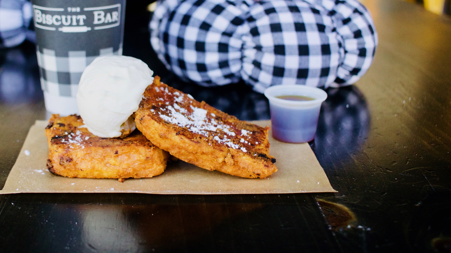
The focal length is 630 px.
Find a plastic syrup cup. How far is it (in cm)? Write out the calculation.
Pixel: (294, 112)
Edges: (293, 142), (296, 84)
Apparent size = √((296 − 293)² + (142 − 84)²) = 58 px
Physical size ≈ 4.6 cm
Distance = focal length × physical size / apparent size = 630 × 4.6 / 58 = 50.0 cm
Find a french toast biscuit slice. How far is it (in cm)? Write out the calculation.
Pixel: (203, 133)
Edges: (140, 103), (276, 169)
Apparent size = √((276 − 140)² + (169 − 103)²) = 151 px
Physical size ≈ 10.9 cm
Distance = focal length × physical size / apparent size = 630 × 10.9 / 151 = 45.5 cm
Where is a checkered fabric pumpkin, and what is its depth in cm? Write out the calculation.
Pixel: (262, 34)
Edges: (149, 28), (376, 39)
Apparent size = √((376 − 149)² + (39 − 28)²) = 227 px
Physical size ≈ 21.5 cm
Distance = focal length × physical size / apparent size = 630 × 21.5 / 227 = 59.7 cm
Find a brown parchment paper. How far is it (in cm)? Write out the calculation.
Pixel: (174, 175)
Edges: (10, 173), (327, 179)
Apparent size = √((327 − 10)² + (179 − 173)²) = 317 px
Physical size ≈ 22.6 cm
Distance = focal length × physical size / apparent size = 630 × 22.6 / 317 = 44.9 cm
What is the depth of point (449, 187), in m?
0.435
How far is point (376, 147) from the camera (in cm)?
48.9
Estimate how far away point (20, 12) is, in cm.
73.2
